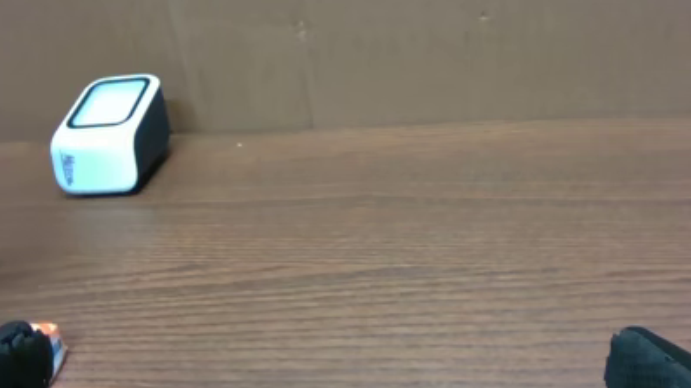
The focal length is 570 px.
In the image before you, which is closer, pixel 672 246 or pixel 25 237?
pixel 672 246

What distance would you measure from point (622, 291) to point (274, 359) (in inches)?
8.77

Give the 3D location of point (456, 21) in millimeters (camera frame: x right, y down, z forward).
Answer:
(113, -176, 564)

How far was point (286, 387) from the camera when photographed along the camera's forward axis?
331mm

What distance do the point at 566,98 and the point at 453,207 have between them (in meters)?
0.21

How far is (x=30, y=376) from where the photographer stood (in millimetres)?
90

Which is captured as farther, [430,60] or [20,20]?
[20,20]

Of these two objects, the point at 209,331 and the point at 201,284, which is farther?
the point at 201,284

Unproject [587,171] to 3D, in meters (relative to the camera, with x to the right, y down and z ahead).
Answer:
(0.211, -0.020, 0.494)

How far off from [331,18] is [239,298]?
322 millimetres

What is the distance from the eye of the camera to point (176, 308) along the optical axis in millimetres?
402

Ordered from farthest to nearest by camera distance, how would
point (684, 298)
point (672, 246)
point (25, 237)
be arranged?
point (25, 237)
point (672, 246)
point (684, 298)

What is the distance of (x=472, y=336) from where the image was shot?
0.35 metres

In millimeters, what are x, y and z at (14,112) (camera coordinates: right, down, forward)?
(-436, -108, 729)

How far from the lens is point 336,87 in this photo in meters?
0.62

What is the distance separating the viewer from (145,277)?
0.44 metres

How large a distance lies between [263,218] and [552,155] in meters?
0.27

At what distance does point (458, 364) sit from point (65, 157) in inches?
16.67

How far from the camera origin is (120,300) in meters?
0.42

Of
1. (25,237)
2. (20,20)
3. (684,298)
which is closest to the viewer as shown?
(684,298)

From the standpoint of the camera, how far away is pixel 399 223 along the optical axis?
462 mm

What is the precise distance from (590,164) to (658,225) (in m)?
0.10

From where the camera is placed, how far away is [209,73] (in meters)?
0.65
